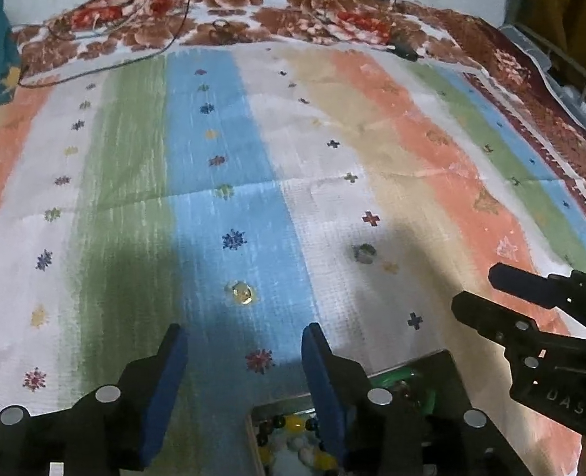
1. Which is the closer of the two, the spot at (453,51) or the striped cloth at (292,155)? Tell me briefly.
The striped cloth at (292,155), by the look of it.
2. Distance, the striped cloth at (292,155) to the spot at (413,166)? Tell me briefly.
Somewhere around 16 cm.
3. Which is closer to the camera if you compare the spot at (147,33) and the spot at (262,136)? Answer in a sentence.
The spot at (262,136) is nearer.
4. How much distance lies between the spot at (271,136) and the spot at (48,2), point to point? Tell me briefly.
82 cm
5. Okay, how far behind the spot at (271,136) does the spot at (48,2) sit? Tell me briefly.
14 cm.
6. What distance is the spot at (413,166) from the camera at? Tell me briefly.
Roughly 41 cm.
